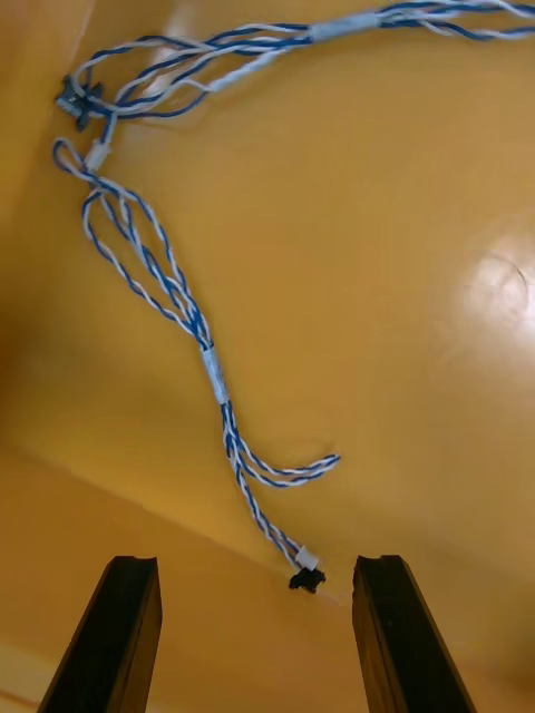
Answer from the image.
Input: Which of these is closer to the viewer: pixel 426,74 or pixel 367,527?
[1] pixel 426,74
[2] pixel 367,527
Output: 1
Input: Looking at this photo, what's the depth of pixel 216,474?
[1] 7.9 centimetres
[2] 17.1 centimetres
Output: 2
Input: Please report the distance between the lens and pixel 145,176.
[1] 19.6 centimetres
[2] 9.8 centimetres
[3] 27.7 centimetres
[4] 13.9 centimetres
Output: 4
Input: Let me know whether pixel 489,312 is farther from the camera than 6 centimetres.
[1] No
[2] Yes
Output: 2
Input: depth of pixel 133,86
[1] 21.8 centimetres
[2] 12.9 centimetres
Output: 2
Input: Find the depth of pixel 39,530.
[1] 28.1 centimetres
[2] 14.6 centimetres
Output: 2
